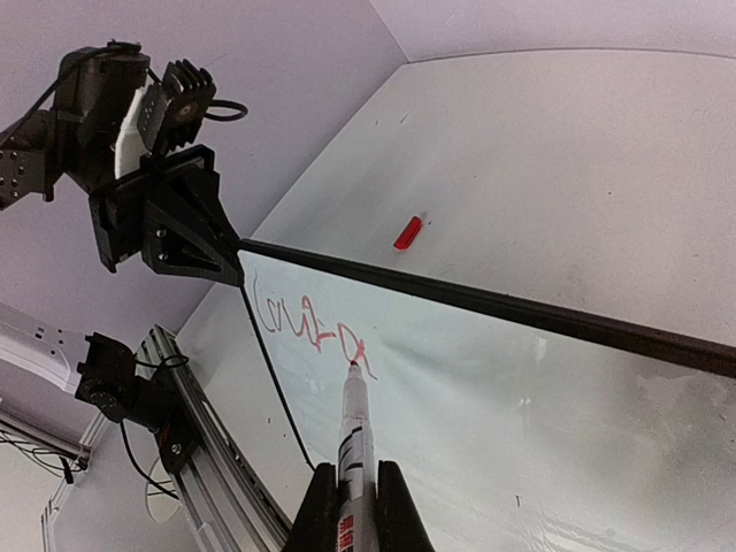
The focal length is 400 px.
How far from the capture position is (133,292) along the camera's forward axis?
604mm

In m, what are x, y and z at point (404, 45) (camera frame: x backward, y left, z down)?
(-0.756, -0.098, -0.501)

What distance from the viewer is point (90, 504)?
1.645 feet

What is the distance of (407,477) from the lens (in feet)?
0.636

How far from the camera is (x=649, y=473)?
0.083 m

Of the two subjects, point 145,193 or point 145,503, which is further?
point 145,503

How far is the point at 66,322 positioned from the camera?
54.7 cm

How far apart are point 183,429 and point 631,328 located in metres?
0.508

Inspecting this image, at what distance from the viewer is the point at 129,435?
1.748 ft

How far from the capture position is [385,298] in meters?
0.139

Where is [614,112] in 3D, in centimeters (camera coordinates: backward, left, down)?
(-36.6, -29.6, -19.1)

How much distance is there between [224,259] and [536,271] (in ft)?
0.843

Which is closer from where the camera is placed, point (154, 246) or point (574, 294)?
point (154, 246)

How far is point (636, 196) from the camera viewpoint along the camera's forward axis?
0.988ft

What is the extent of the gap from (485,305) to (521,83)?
1.705ft

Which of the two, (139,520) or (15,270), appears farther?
(15,270)

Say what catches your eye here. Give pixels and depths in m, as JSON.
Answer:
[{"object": "small red marker cap", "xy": [408, 231], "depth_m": 0.444}, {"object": "white marker", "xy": [354, 428], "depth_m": 0.109}]

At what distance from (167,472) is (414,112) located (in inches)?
25.47
